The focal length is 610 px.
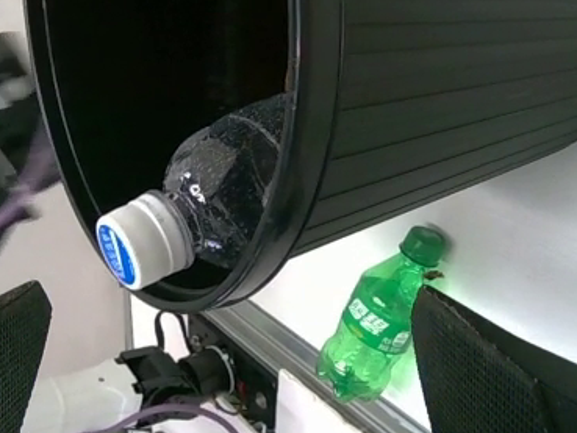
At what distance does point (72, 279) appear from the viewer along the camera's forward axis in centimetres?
96.9

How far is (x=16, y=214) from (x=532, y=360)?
0.436 meters

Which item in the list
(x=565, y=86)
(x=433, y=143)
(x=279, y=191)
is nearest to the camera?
(x=279, y=191)

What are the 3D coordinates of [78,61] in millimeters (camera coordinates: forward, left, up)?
(340, 119, 88)

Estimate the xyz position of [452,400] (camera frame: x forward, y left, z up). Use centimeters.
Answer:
(11.9, -3.1, -3.6)

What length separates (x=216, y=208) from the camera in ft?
0.721

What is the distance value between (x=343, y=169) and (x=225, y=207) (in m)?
0.050

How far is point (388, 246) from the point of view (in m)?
0.526

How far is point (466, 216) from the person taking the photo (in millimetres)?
456

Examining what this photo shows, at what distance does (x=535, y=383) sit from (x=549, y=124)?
23.6 centimetres

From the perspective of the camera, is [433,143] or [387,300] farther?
[387,300]

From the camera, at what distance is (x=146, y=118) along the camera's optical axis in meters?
0.361

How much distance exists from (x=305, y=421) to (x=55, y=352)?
0.521 m

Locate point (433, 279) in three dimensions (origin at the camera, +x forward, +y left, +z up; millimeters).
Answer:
(486, -113, -49)

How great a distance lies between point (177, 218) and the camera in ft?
0.721

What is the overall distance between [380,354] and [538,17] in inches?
12.50

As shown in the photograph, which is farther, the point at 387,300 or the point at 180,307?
the point at 387,300

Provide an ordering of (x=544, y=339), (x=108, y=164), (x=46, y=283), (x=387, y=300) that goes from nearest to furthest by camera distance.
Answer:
(x=108, y=164) → (x=544, y=339) → (x=387, y=300) → (x=46, y=283)

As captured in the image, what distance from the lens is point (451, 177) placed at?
0.855 feet

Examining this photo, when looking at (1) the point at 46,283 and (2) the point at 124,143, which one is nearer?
(2) the point at 124,143

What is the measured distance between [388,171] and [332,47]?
61 millimetres

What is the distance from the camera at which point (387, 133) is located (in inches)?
7.76

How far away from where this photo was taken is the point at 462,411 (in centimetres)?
11.4
